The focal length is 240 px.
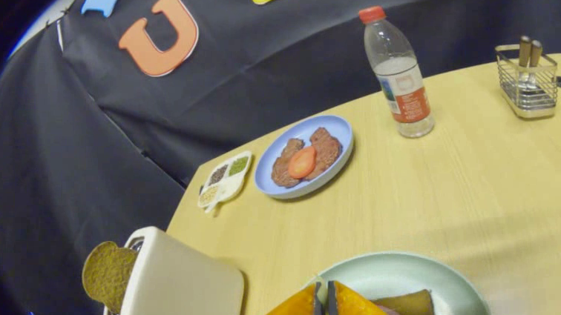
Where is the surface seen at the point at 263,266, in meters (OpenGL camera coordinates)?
(-0.031, -0.180, -0.315)

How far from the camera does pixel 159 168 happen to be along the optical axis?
0.938 meters

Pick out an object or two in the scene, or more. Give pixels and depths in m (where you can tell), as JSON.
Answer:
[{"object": "round brown bread slice", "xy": [107, 273]}, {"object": "plastic bottle", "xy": [399, 82], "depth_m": 0.278}, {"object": "blue plate", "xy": [335, 131], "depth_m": 0.454}, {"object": "wire basket", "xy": [527, 87]}, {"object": "cream toaster", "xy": [179, 301], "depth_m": 0.207}, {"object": "small divided dish", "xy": [224, 180], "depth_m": 0.568}]

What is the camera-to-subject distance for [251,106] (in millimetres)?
744

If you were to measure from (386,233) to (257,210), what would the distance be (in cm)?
24.8

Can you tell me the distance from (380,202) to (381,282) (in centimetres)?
12.7

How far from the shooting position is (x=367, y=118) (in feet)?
1.528

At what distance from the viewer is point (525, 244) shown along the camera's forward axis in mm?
121

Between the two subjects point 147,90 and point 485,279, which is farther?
point 147,90

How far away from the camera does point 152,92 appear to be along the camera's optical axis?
0.751 meters

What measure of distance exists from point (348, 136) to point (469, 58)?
483 millimetres

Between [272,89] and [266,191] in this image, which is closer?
[266,191]

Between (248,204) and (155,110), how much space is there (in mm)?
623

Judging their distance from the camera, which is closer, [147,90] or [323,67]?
[323,67]

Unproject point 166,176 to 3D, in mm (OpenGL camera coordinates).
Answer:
(-501, -77, -952)

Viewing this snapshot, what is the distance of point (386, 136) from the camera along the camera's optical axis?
38.5 centimetres

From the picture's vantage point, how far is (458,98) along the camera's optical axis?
0.350 m

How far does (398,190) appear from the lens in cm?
28.5
